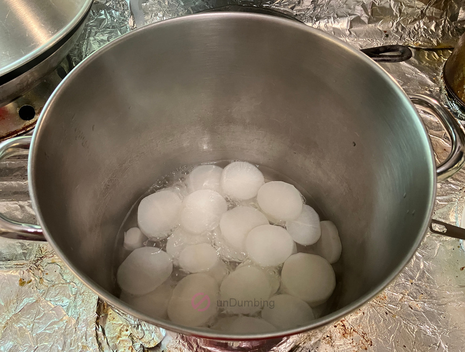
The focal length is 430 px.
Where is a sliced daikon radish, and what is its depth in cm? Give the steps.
Position in the image: (144, 270)
Edge pixels: (119, 285), (169, 255)
Span in the image = sqrt((169 - 119)^2 + (285 - 255)^2) = 58 px
Real span ≈ 5.2 cm
Distance = focal length * real span / span in the image = 430 * 5.2 / 58 = 38.6 cm
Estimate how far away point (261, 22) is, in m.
0.34
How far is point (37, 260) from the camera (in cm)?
38.9
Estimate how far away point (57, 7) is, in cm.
41.8
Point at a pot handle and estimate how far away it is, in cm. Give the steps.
Position in the image: (385, 50)
Edge pixels: (360, 51), (411, 53)
Span in the image = sqrt((411 - 360)^2 + (53 - 51)^2) = 51 px
Real span ≈ 5.2 cm
Distance = focal length * real span / span in the image = 430 * 5.2 / 51 = 43.8 cm
